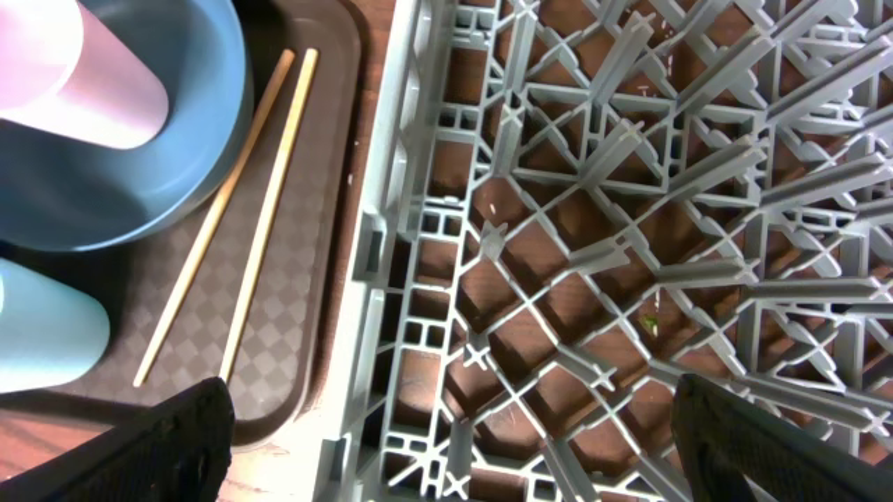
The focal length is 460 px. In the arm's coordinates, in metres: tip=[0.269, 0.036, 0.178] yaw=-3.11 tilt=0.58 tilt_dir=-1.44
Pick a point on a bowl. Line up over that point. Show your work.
Bowl: pixel (91, 195)
Where the gripper would land: (462, 351)
Offset right in the picture ~ -0.251 m
Offset up in the picture ~ 0.098 m
Picture right, in the arm's axes = (cos(yaw), sin(yaw)) = (cos(-3.11), sin(-3.11)) = (-1.000, -0.032)
Picture up, in the arm's axes = (-sin(yaw), cos(yaw)) = (0.032, -1.000)
Move = offset right * picture right + offset up * picture up = -0.251 * (-1.000, -0.032) + 0.098 * (0.032, -1.000) = (0.254, -0.090) m
Goal = tip + move = (0.269, 0.036) + (0.254, -0.090) = (0.523, -0.054) m
Length of the move = sqrt(0.254**2 + (-0.090)**2) = 0.269 m
Lined up before moving (within 0.02 m)? 0.269 >= 0.02, so no
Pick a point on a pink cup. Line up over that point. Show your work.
Pink cup: pixel (81, 91)
Where the gripper would land: (462, 351)
Offset right in the picture ~ -0.196 m
Offset up in the picture ~ 0.133 m
Picture right, in the arm's axes = (cos(yaw), sin(yaw)) = (cos(-3.11), sin(-3.11)) = (-1.000, -0.032)
Picture up, in the arm's axes = (-sin(yaw), cos(yaw)) = (0.032, -1.000)
Move = offset right * picture right + offset up * picture up = -0.196 * (-1.000, -0.032) + 0.133 * (0.032, -1.000) = (0.200, -0.127) m
Goal = tip + move = (0.269, 0.036) + (0.200, -0.127) = (0.469, -0.091) m
Length of the move = sqrt(0.200**2 + (-0.127)**2) = 0.237 m
Lined up before moving (within 0.02 m)? 0.237 >= 0.02, so no
